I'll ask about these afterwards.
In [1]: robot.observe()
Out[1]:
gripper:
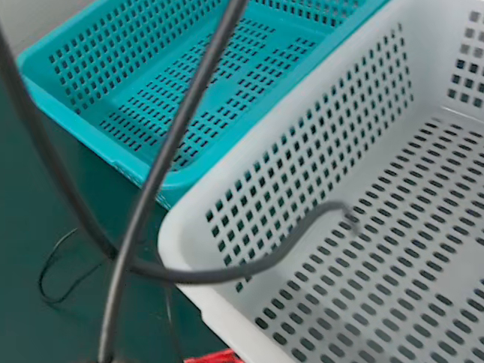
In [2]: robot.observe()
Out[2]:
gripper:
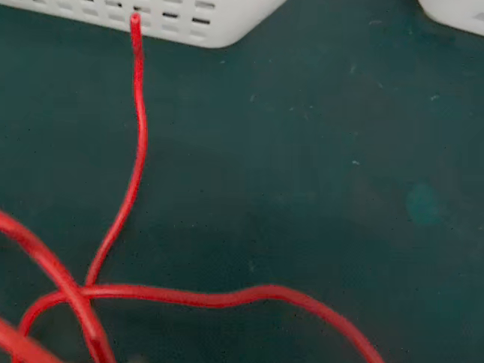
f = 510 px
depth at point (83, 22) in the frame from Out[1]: 52.3 centimeters.
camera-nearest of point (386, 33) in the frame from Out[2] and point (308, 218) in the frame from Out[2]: Point (308, 218) in the frame from Out[2].
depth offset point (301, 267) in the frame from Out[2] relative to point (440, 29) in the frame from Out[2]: -4.1 centimeters.
